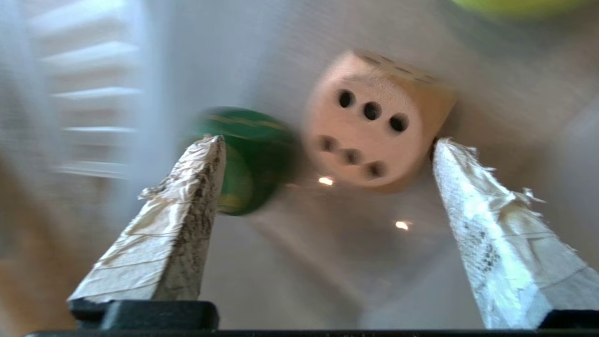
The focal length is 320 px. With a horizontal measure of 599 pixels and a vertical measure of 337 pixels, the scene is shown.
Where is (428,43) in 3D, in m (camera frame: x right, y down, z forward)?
(0.067, -0.064, 0.165)

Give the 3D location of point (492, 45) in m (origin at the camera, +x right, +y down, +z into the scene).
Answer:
(0.092, -0.058, 0.152)

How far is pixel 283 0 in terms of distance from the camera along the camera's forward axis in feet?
0.653

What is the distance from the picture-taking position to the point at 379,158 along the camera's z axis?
0.126 metres

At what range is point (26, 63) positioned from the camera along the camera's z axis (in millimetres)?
379

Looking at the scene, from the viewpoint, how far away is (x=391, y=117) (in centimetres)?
12.1

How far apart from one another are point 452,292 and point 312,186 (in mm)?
110

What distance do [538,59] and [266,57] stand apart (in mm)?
151

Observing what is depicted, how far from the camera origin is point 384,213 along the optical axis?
0.675ft

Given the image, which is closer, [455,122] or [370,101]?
[370,101]

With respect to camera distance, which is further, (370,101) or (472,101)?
(472,101)

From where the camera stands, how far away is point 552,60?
0.143 metres

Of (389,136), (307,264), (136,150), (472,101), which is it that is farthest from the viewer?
(136,150)

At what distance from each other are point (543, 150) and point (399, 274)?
11.1 centimetres

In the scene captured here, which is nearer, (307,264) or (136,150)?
(307,264)

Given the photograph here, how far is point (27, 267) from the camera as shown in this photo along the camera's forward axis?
606 mm

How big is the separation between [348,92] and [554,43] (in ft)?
0.320

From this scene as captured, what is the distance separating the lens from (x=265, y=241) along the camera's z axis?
0.266 m

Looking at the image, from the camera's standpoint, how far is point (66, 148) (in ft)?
1.288

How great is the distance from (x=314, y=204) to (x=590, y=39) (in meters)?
0.169

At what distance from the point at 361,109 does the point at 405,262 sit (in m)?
0.126

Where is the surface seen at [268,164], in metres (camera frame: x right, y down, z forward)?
(-0.018, -0.002, 0.185)

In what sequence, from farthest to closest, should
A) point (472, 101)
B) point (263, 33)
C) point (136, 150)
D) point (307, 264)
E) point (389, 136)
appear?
1. point (136, 150)
2. point (307, 264)
3. point (263, 33)
4. point (472, 101)
5. point (389, 136)
